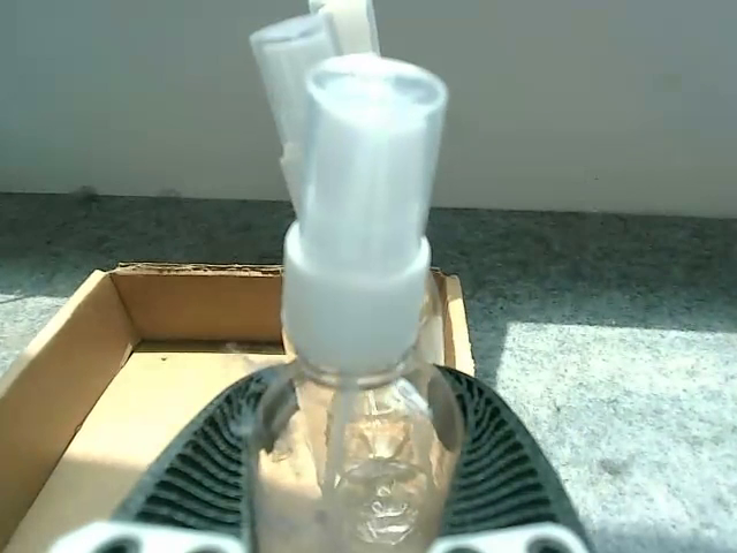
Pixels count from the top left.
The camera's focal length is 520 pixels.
[INFO] distance from camera to the brown cardboard box at 69,357: 19.8 centimetres.
[INFO] distance from camera to the point at 454,309: 20.3 centimetres.
[INFO] distance from camera to the point at 699,175: 31.9 centimetres.
[INFO] distance from camera to the point at 16,78: 33.2 centimetres.
[INFO] distance from camera to the point at 617,233: 31.8 centimetres.
[INFO] distance from camera to the point at 714,339: 24.1 centimetres.
